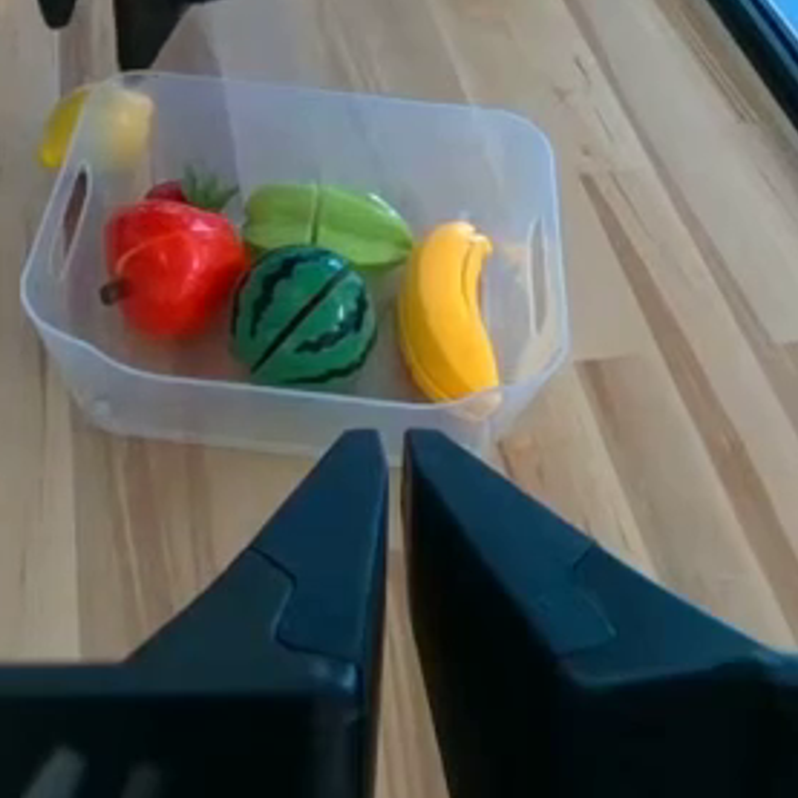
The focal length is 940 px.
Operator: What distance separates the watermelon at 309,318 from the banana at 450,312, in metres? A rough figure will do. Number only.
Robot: 0.06
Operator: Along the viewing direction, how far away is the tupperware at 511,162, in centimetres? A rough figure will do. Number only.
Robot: 43
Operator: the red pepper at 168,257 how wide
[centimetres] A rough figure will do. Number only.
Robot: 6
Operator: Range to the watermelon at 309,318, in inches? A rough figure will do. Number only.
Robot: 15
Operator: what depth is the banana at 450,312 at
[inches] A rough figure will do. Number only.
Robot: 15
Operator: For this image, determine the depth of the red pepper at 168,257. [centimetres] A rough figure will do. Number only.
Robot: 38
